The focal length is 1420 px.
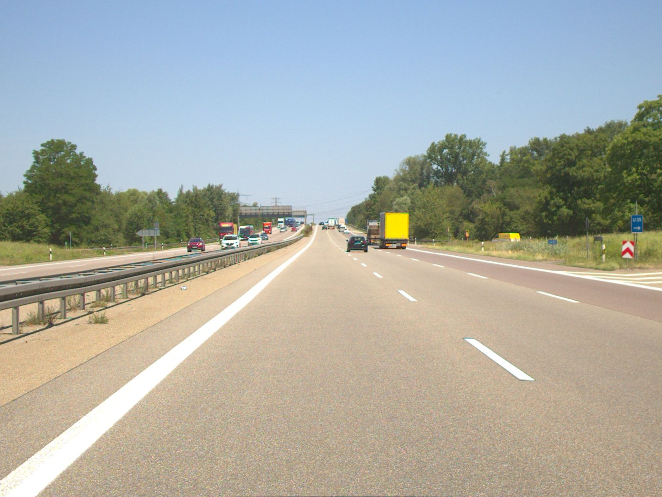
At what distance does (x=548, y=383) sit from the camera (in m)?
14.9

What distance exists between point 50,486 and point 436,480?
2.38 meters

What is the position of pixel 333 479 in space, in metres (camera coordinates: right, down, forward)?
(0.02, 1.44, 8.90)

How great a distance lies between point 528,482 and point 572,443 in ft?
5.92

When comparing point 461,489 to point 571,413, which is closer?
point 461,489

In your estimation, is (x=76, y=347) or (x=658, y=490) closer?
(x=658, y=490)

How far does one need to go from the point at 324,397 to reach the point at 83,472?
448 centimetres

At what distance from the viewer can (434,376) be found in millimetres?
15425

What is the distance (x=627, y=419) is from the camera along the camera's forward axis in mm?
12030

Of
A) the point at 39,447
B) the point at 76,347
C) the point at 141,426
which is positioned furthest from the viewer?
the point at 76,347

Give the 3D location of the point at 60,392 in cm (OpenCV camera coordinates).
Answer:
(-262, 138, 1372)

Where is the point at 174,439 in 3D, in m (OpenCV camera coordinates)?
(-1.17, 1.41, 10.60)

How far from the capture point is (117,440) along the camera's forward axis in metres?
10.5

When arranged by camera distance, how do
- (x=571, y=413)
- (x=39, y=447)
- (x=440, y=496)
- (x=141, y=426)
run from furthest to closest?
(x=571, y=413) → (x=141, y=426) → (x=39, y=447) → (x=440, y=496)

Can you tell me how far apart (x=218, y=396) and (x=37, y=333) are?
9.02 meters

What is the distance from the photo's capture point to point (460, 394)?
1376 centimetres

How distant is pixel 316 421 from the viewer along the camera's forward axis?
11674 millimetres

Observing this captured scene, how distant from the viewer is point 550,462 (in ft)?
31.8

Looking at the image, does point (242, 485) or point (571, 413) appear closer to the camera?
point (242, 485)

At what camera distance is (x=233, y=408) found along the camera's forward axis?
12520 millimetres

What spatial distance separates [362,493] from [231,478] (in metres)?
0.98

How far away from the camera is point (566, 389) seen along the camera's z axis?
1434 centimetres

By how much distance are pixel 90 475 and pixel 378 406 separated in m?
4.26
